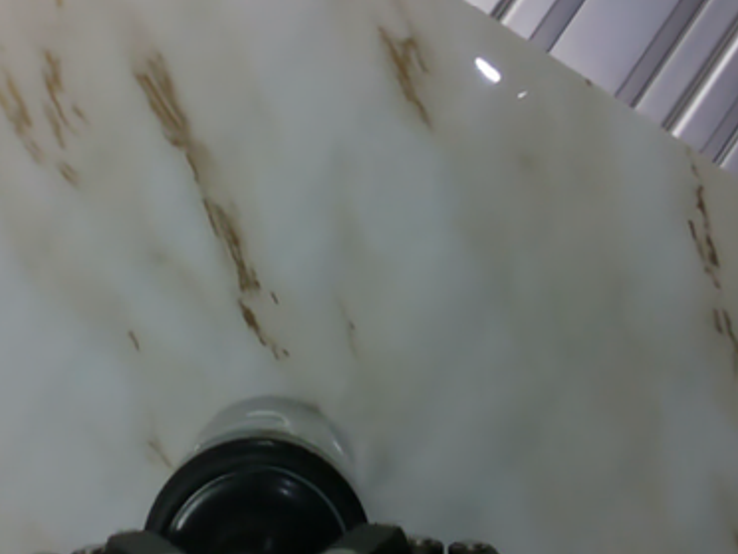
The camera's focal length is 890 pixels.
Question: Find the lid. Give the pixel, then the depth in millimetres.
Answer: (254, 505), 222 millimeters

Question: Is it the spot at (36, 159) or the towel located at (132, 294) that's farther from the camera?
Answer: No towel visible.

